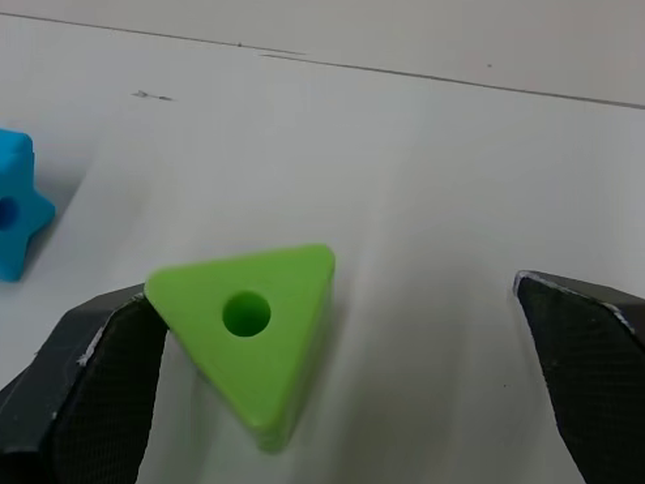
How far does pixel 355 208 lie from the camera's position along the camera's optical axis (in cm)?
11.8

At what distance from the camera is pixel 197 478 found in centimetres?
9.0

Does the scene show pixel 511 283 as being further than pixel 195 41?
No

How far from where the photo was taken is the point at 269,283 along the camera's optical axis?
0.087m

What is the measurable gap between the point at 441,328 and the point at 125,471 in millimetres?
64

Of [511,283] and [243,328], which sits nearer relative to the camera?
[243,328]

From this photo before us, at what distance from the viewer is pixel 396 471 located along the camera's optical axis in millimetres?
91

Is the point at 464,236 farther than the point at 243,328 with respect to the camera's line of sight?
Yes

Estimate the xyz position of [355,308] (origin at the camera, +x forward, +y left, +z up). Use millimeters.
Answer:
(107, -7, -14)

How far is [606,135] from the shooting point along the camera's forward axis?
0.130 meters

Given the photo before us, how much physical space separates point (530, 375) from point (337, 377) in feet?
0.124

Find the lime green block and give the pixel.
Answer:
[250,337]

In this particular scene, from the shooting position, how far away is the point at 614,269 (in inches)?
4.40

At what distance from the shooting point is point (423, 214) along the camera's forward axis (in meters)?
0.118

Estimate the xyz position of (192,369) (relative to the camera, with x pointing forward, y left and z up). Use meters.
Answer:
(0.100, 0.026, -0.025)

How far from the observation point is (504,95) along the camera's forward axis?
0.446 ft

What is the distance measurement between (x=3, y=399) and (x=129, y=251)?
2.21 inches

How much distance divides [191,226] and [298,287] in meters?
0.040
